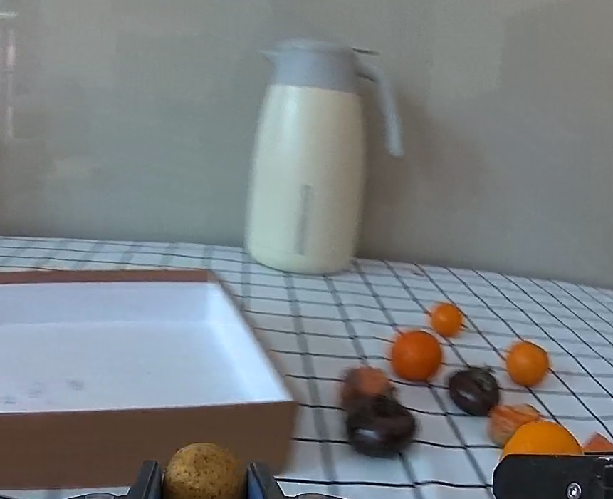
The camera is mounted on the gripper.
[request] How much depth separates the cardboard box located at (6, 447) from the point at (154, 391)?
[reply] 11.8 cm
[request] How far from the camera would you say the small brown fruit located at (203, 490) is?
[reply] 12.3 cm
[request] is the point at (35, 280) more distant from the lens than the point at (310, 112)
True or false?
[reply] false
[request] How far is the small brown fruit located at (203, 490) to the cardboard box located at (6, 447)?
[reply] 14.0 cm
[request] depth of the point at (566, 187)
[reply] 75.8 cm
[request] Tell me the distance between the point at (310, 112) and the point at (566, 187).
[reply] 43.9 cm
[request] What depth does the camera see the point at (569, 31) at?
[reply] 70.5 cm
[request] What's the depth of the point at (342, 33) in this frame?
[reply] 67.6 cm
